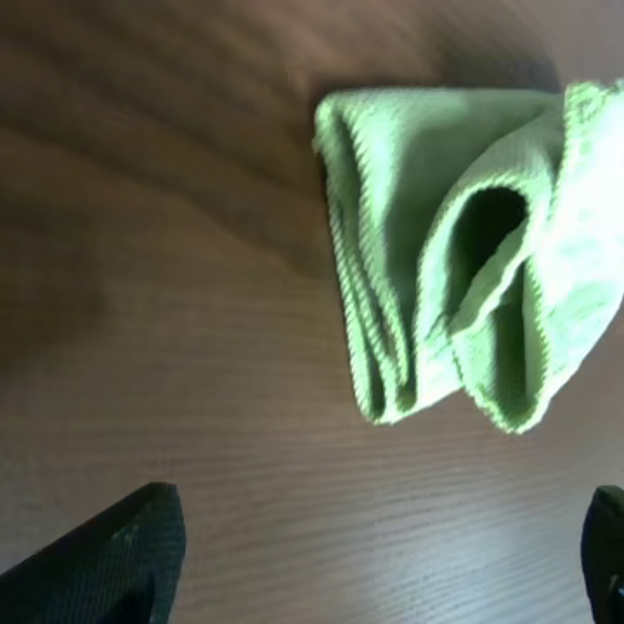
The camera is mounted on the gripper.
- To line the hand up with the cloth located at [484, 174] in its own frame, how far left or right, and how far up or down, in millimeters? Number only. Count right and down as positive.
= [28, -39]
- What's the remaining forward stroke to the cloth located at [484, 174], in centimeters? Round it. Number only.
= 8
